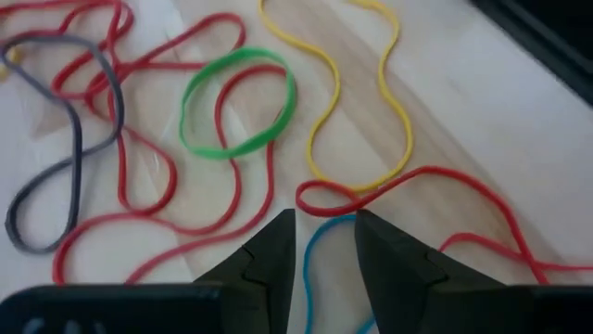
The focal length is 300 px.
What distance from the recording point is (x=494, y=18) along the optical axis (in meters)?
0.157

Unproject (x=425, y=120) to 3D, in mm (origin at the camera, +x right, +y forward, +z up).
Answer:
(57, 136, 23)

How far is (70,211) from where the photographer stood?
123 millimetres

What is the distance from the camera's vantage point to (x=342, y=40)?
0.155 m

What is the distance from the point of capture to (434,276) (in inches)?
2.40

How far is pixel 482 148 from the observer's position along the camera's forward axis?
0.425 ft

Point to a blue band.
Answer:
(319, 260)

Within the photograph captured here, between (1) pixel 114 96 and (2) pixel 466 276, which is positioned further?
(1) pixel 114 96

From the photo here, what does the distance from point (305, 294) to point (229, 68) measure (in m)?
0.111

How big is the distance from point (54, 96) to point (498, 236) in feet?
0.694

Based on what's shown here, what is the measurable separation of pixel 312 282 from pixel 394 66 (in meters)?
0.108

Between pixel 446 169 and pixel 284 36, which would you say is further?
pixel 284 36

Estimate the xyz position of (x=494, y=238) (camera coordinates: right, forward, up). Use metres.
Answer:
(0.076, 0.115, -0.027)

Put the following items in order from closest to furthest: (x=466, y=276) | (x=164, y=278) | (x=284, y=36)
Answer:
(x=466, y=276) < (x=164, y=278) < (x=284, y=36)

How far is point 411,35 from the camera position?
0.155m

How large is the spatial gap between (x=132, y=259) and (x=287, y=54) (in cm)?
11.7

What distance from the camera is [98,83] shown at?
14.8 cm

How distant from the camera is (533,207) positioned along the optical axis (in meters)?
0.119
